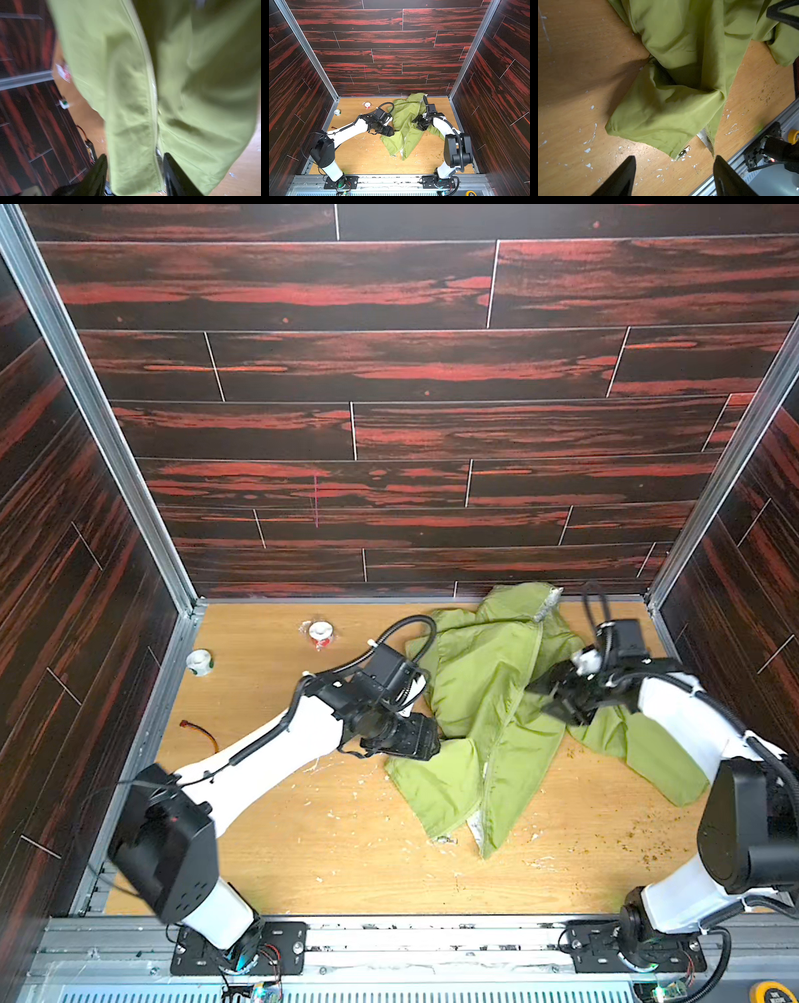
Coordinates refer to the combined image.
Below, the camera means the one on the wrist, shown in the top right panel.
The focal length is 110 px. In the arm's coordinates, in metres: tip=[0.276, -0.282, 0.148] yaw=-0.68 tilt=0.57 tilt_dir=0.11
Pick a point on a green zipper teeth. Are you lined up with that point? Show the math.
Green zipper teeth: at (709, 137)
Where the gripper would land: (651, 133)
Offset right in the image ≈ 0.155 m
Offset up in the image ≈ -0.047 m
Image right, in the arm's axes = (cos(yaw), sin(yaw)) = (cos(-0.68), sin(-0.68)) = (0.778, -0.629)
Image up, in the arm's axes = (-sin(yaw), cos(yaw)) = (0.629, 0.778)
Move = offset right × image right + offset up × image up = 0.155 × (0.778, -0.629) + (-0.047) × (0.629, 0.778) = (0.091, -0.134) m
New position = tip + move = (0.276, -0.282) + (0.091, -0.134) = (0.367, -0.416) m
Distance to move = √(0.091² + (-0.134)²) = 0.162 m
Lined up (within 0.02 m)? 0.162 ≥ 0.02, so no
